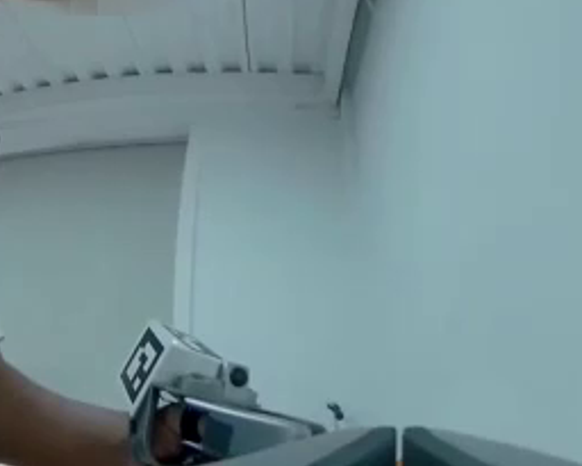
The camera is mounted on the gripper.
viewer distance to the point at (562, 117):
0.38 meters
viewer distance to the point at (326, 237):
1.93 meters
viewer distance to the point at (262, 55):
2.09 meters
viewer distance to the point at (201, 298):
1.85 meters
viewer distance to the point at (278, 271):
1.88 meters
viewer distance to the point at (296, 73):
2.21 meters
